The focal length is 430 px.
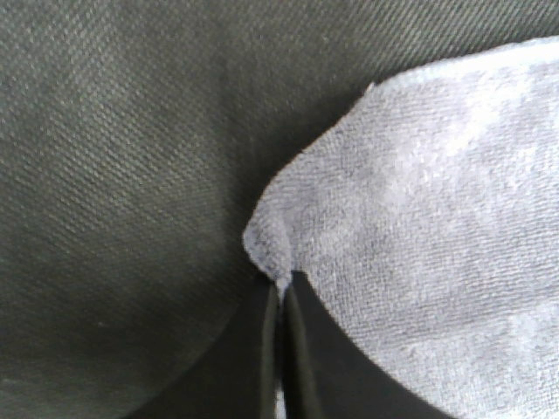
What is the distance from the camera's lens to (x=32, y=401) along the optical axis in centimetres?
12.6

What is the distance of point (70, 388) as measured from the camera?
12.6cm

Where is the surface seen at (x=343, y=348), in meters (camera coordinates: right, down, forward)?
(0.012, 0.029, 0.080)

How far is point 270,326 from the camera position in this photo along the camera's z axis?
0.091 metres

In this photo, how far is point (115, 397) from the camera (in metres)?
0.127

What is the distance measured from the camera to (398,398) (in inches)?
2.53

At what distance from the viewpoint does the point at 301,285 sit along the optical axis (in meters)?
0.107

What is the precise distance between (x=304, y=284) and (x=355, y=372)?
3.7 cm

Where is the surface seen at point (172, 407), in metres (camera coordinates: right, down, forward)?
(-0.015, 0.031, 0.061)

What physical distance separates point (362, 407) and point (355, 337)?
61 mm

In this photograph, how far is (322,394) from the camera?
64 millimetres

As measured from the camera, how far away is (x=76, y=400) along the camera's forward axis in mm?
127

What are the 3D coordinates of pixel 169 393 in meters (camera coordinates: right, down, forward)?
(-0.016, 0.030, 0.064)

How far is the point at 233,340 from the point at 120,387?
66mm

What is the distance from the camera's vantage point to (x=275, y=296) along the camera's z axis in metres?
0.101

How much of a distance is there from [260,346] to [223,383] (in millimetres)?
13

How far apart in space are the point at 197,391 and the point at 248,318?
0.085 feet
